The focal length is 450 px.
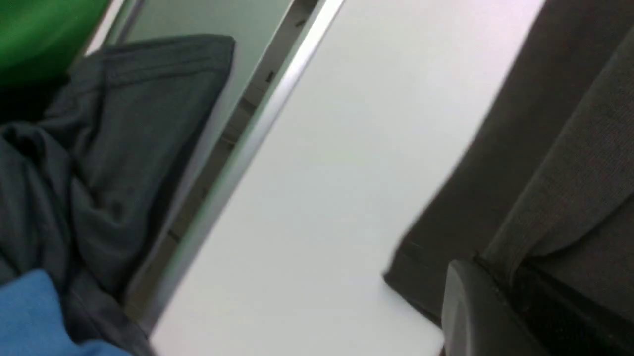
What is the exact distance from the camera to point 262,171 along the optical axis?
20.2 cm

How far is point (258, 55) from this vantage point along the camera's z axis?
0.670 ft

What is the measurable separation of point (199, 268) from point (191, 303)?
0.057 feet

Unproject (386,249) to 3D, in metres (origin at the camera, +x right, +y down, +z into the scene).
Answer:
(0.027, 0.026, 0.179)

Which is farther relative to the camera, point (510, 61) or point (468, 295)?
point (510, 61)

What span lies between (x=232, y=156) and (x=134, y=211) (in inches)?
2.15

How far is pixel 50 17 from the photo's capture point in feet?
0.759

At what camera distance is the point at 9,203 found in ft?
0.700

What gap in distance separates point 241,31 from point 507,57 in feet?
0.382

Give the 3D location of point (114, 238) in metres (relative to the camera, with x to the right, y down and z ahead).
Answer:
(-0.097, 0.026, 0.213)

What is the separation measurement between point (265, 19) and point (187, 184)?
0.086m

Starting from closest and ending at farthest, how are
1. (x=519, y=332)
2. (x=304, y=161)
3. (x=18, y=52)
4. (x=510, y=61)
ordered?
(x=519, y=332) → (x=510, y=61) → (x=304, y=161) → (x=18, y=52)

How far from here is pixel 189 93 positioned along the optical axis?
0.213 m

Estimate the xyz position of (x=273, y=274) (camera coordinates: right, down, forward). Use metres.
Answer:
(-0.020, 0.040, 0.197)

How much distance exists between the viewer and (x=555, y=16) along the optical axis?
15.8cm

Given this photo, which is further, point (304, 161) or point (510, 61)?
point (304, 161)

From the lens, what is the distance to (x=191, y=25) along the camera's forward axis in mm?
217

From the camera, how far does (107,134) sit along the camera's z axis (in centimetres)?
22.1

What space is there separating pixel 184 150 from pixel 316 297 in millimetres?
95

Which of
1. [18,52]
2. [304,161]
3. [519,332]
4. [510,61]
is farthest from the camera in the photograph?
[18,52]

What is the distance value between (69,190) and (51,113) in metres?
0.049

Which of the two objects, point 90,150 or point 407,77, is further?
point 90,150

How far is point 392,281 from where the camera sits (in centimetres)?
17.5
